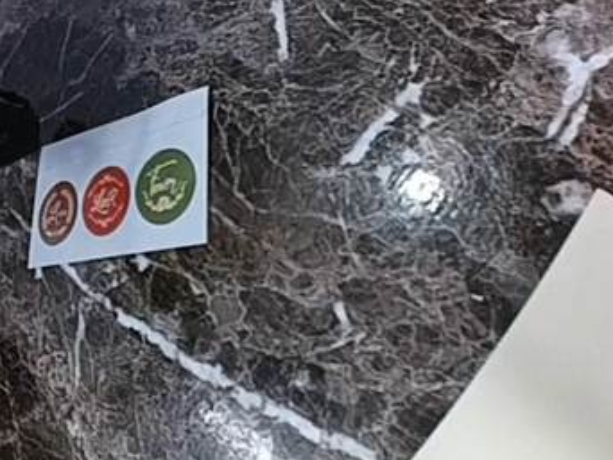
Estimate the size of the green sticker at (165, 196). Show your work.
Real size ≈ 3.2 cm
Opposite edges: (165, 151), (165, 224)
Size in pixels = 224 - 151 = 73 px
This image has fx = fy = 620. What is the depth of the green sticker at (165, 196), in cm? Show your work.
Depth = focal length · real size / size in pixels = 620 · 3.2 / 73 = 27.2 cm
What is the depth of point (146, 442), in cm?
23.2
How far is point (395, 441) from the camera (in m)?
0.178
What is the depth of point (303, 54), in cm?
23.2
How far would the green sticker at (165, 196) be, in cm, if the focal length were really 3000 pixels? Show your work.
Depth = focal length · real size / size in pixels = 3000 · 3.2 / 73 = 131.5 cm
